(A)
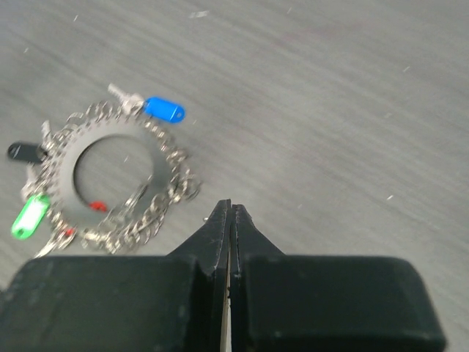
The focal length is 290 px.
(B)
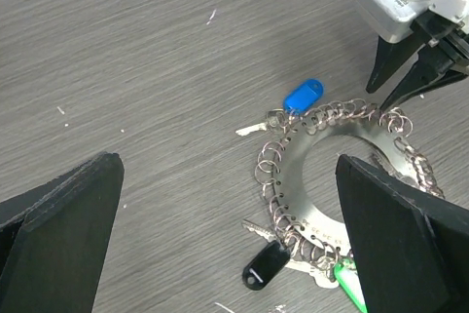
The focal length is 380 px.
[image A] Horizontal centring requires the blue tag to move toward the right.
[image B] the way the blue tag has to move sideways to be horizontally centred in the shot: left.
